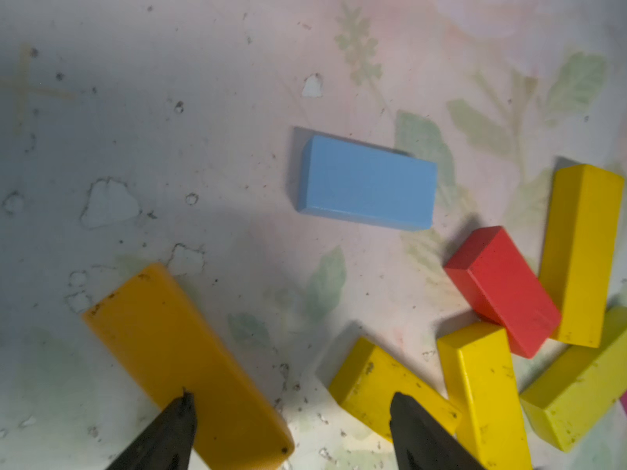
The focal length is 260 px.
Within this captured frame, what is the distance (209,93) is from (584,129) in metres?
0.213

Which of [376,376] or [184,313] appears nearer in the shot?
[184,313]

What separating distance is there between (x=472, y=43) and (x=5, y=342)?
23.9 cm

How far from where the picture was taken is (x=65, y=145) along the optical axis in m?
0.091

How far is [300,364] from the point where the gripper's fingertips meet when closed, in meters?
0.024

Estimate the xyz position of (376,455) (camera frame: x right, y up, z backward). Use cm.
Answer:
(3.0, -10.1, -12.7)

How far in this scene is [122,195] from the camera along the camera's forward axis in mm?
97

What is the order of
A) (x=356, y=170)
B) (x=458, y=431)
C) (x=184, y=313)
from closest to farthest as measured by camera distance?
(x=184, y=313) → (x=356, y=170) → (x=458, y=431)

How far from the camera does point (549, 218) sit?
6.21 inches

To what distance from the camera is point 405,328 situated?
0.134 meters

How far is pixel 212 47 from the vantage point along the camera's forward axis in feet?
0.356

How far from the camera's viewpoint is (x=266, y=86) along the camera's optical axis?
0.115m

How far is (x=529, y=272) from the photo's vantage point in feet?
0.447

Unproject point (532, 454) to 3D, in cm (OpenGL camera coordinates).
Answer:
(12.8, -12.0, -15.9)

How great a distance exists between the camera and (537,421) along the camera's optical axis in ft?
0.489

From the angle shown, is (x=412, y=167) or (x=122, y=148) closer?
(x=122, y=148)

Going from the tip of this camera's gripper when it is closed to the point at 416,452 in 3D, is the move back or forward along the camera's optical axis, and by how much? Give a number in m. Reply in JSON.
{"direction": "back", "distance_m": 0.018}

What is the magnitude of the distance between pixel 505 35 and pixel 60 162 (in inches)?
8.59

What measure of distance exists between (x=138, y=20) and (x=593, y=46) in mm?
245

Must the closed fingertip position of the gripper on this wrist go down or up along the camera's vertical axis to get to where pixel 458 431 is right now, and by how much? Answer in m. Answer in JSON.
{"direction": "down", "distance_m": 0.036}

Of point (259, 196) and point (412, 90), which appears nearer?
point (259, 196)

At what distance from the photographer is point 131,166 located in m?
0.098

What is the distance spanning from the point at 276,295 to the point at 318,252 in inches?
1.03

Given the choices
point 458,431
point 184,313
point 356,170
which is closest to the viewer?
point 184,313

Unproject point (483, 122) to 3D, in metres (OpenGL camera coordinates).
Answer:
(0.089, 0.056, -0.149)

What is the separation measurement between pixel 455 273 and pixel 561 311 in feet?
0.201

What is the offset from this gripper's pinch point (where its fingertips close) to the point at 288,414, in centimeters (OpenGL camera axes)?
(-0.4, -2.1, -2.2)
